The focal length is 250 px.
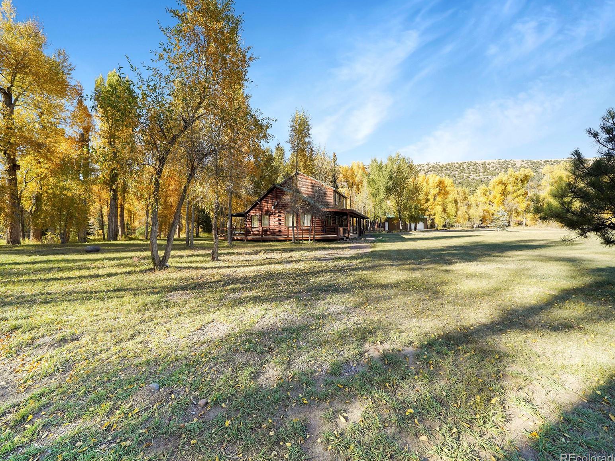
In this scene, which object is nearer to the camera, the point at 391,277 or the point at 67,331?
the point at 67,331

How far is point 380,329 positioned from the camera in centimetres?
480

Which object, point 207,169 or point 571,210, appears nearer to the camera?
point 571,210

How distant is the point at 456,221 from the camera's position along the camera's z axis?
64124 mm

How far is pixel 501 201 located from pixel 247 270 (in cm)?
5718

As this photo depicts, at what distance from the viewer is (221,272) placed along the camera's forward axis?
33.7 feet

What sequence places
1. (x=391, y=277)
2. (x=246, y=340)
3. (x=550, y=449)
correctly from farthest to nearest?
(x=391, y=277) > (x=246, y=340) > (x=550, y=449)

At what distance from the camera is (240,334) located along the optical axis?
4.61 meters

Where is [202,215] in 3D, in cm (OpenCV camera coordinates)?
(-1467, -206, 3531)

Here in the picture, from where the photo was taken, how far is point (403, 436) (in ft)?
8.15

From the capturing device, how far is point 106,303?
6.39 m

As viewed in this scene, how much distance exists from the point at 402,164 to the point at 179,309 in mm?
43350

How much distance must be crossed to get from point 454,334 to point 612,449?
221 centimetres

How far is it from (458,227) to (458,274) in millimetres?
74707

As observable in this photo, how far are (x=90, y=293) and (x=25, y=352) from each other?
354cm

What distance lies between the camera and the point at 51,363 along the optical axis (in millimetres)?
3764

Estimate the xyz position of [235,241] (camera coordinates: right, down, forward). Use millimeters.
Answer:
(-8138, 1209, 28631)

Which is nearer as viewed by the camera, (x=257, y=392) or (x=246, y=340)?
(x=257, y=392)

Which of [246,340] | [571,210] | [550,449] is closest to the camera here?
[550,449]

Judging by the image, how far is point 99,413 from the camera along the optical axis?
280 cm

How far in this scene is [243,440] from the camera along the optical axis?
8.13ft

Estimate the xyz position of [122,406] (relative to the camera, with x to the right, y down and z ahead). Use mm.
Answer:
(-2106, 2001, 2898)

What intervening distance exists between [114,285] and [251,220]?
72.0ft
